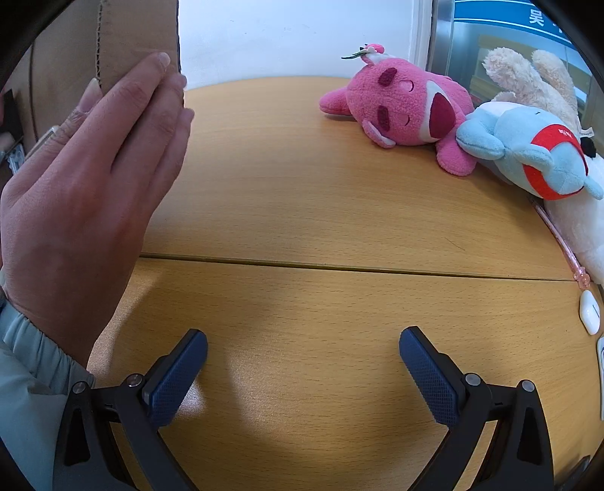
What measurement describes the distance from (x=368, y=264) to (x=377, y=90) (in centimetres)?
19.2

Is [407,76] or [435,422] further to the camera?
[407,76]

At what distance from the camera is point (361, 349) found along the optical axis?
10.8cm

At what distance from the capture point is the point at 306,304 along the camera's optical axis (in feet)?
0.405

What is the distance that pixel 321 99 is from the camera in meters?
0.280

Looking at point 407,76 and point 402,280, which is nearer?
point 402,280

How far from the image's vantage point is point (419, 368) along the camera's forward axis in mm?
80

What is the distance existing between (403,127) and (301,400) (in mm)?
256

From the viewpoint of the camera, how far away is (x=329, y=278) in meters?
0.133

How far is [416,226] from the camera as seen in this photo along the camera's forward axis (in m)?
0.158

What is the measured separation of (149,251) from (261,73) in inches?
31.17

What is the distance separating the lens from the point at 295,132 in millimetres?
257

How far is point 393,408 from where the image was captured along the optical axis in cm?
8.9

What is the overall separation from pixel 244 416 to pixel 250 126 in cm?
32.6

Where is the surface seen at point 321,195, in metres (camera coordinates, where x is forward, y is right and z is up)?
(0.178, 0.015, 0.053)

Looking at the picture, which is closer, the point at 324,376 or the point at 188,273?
the point at 324,376

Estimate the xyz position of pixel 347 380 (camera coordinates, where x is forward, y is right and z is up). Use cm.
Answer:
(9.9, 2.2, -5.7)
